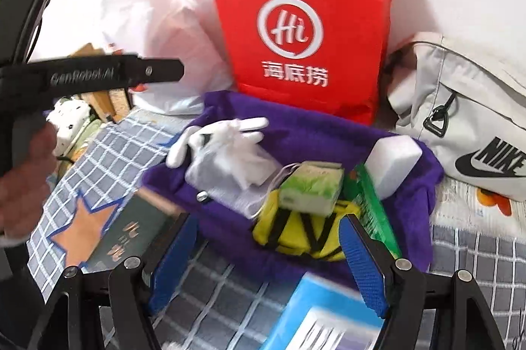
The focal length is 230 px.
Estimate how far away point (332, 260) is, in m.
0.202
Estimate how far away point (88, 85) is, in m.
0.080
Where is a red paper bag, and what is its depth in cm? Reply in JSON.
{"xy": [304, 6], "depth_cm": 22.4}
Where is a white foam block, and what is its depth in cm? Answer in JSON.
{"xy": [394, 156], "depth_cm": 19.5}
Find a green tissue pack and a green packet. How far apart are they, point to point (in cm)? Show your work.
Green tissue pack: at (312, 189), depth ≈ 22.6 cm
Green packet: at (358, 189), depth ≈ 23.8 cm
Offset in the image plane ≈ 5.4 cm
Depth offset = 23.8 - 22.6 = 1.2 cm
Distance = sqrt(offset in the image plane^2 + depth offset^2) = sqrt(5.4^2 + 1.2^2) = 5.5 cm
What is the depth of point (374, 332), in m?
0.123
